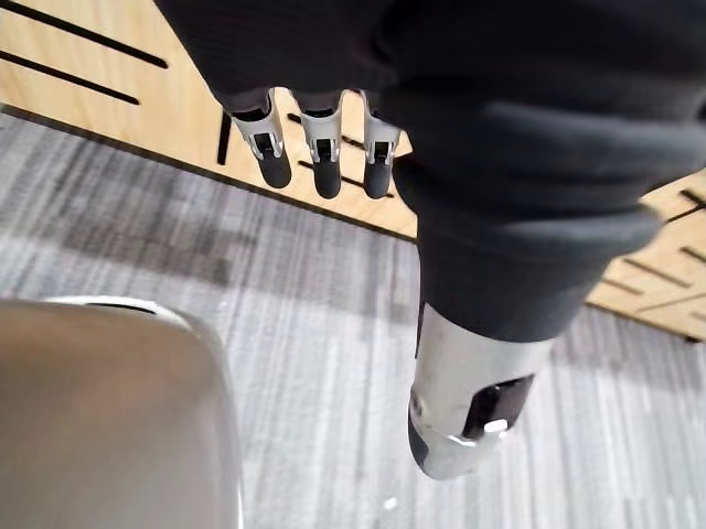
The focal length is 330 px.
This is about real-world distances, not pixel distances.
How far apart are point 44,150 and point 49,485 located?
0.689m

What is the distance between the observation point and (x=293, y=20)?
62mm

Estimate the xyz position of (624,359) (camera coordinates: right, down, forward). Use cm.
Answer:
(77.5, 25.1, 98.7)

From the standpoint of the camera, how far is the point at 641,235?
0.197 ft

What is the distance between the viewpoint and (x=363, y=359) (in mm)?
670

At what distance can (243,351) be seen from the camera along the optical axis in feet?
1.884

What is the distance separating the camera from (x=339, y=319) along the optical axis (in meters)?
0.674

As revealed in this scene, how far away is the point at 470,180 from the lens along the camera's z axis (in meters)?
0.060

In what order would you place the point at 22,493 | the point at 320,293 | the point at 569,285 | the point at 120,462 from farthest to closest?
the point at 320,293 > the point at 120,462 > the point at 22,493 > the point at 569,285

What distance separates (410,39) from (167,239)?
64.0 cm

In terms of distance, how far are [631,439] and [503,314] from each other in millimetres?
1187

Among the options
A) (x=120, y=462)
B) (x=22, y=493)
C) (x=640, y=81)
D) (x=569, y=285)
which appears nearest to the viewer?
(x=640, y=81)

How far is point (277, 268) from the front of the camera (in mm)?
654

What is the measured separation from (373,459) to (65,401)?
0.601m

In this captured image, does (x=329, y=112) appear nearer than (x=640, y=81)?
No

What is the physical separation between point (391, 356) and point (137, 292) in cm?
47.5

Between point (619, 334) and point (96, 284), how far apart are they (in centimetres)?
129.7

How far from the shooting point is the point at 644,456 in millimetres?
915

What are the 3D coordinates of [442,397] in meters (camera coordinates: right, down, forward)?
(0.021, 0.032, 0.088)

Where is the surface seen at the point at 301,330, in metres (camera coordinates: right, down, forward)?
(-0.115, 0.105, 0.633)

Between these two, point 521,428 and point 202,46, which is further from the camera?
point 521,428

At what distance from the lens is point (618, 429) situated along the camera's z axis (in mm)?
907

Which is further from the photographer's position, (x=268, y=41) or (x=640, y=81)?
(x=268, y=41)
